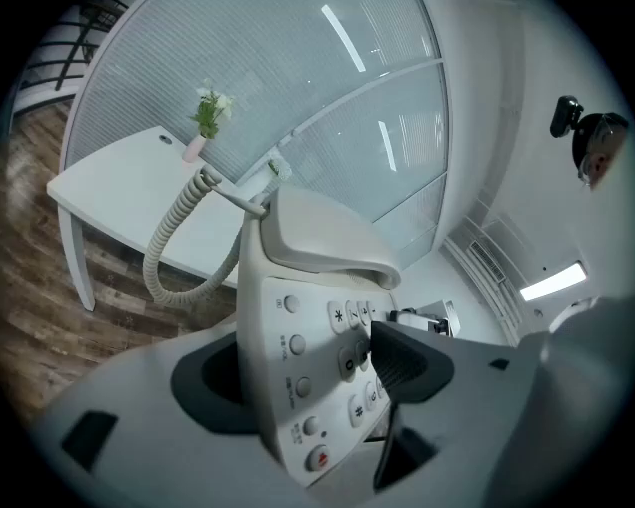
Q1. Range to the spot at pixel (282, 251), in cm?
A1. Approximately 7.4 cm.

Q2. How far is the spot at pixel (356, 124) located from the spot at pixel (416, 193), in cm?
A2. The distance is about 99.5 cm.

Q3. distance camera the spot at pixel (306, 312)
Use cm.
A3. Its depth is about 7.9 cm.

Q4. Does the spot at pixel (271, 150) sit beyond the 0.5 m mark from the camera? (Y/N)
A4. Y

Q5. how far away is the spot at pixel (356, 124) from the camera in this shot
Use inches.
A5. 27.8 in.

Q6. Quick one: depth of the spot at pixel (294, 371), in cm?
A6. About 6.1 cm from the camera.

